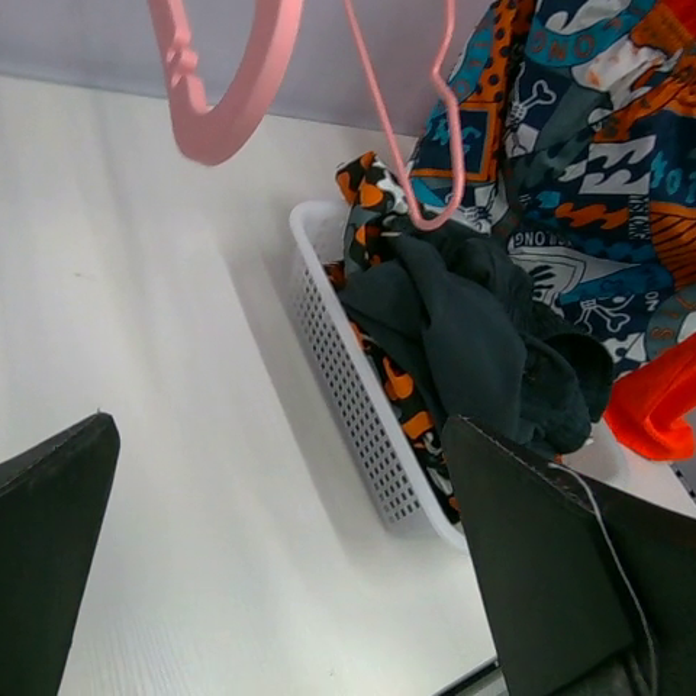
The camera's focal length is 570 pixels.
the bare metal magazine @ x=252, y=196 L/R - not in this picture
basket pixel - x=353, y=341
